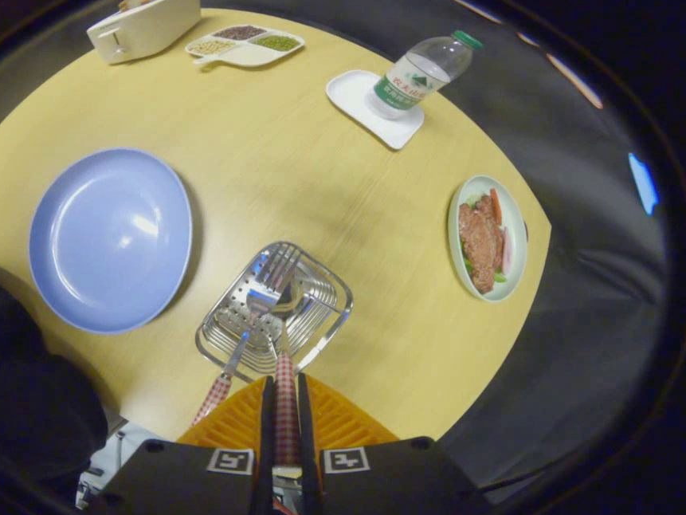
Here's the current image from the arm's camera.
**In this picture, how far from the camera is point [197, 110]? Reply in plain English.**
From where the picture was taken, point [197, 110] is about 9.3 inches away.

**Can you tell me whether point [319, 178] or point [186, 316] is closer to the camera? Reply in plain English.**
Weighing point [319, 178] against point [186, 316] for camera distance, the nearer is point [186, 316].

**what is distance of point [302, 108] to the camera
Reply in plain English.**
The distance from the camera to point [302, 108] is 11.2 inches.

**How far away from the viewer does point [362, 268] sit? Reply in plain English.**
In this image, the depth of point [362, 268] is roughly 11.8 inches.

